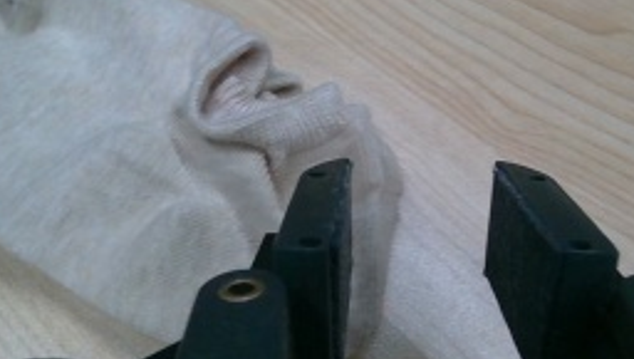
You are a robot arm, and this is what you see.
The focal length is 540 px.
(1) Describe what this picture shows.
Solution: A black two-fingered gripper is positioned over a crumpled, pale piece of fabric lying on a light wooden surface.
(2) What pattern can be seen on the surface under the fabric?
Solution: Wood grain lines
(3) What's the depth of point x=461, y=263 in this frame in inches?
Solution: roughly 5.4 in
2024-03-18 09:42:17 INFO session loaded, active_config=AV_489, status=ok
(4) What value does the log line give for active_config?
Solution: AV_489
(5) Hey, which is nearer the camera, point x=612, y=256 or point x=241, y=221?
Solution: point x=612, y=256
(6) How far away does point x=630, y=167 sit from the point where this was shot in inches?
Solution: roughly 6.0 in
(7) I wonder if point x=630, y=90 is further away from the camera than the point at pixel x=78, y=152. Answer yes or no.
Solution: yes
